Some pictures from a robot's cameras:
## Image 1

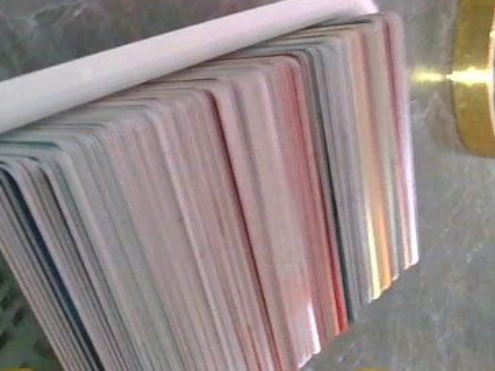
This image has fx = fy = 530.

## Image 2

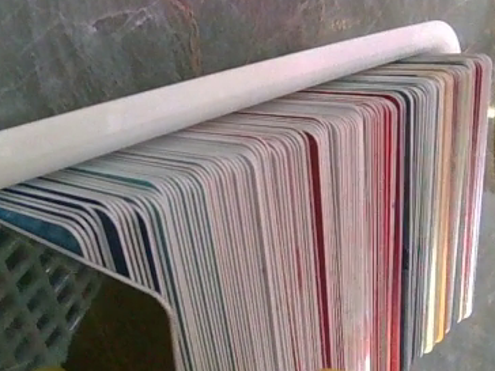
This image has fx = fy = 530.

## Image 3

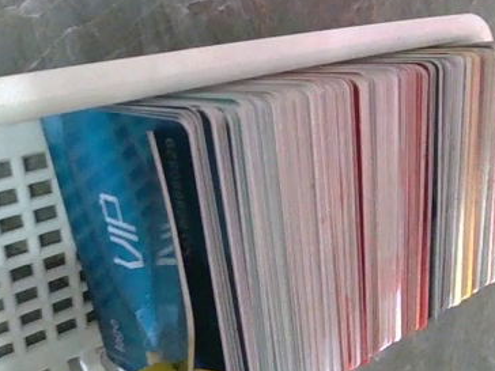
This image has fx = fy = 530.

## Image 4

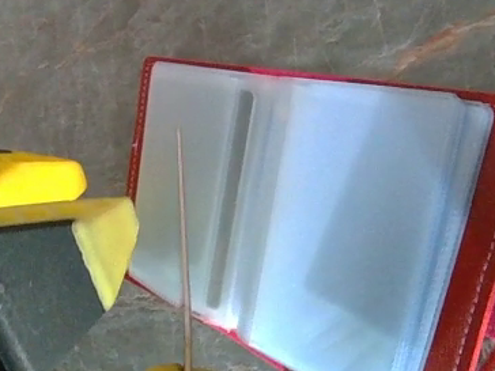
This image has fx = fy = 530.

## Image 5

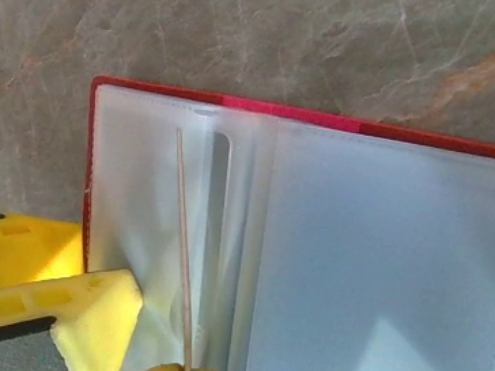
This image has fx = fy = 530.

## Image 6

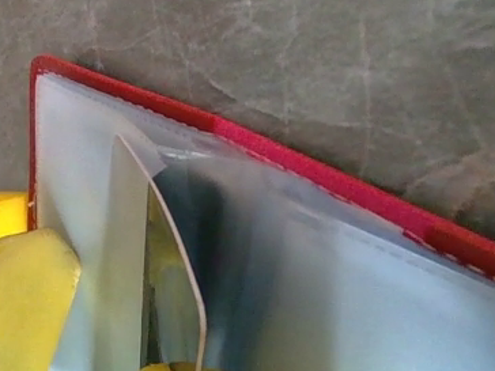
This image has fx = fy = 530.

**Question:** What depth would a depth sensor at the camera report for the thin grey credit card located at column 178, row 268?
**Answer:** 0.089m.

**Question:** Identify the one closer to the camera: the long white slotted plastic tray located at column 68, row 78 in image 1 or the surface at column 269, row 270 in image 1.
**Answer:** The long white slotted plastic tray located at column 68, row 78 in image 1, I think.

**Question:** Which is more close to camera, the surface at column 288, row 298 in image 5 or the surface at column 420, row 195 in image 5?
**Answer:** The surface at column 420, row 195 in image 5 is nearer the lens.

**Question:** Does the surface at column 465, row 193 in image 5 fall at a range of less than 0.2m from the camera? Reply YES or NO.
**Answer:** YES

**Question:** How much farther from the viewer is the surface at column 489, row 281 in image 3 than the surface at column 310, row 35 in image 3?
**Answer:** Looks like 0.062m.

